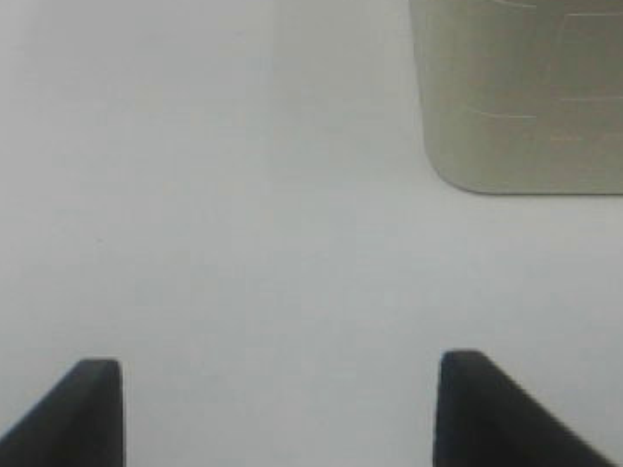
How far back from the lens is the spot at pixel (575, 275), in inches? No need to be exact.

Roughly 17 in.

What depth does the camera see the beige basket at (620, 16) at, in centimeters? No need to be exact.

Looks like 36 cm.

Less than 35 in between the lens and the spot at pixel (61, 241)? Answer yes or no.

yes

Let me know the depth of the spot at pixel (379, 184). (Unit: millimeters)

466 mm or so.

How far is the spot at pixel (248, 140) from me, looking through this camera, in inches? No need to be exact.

About 19 in.

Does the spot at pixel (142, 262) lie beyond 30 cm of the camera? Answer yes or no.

yes

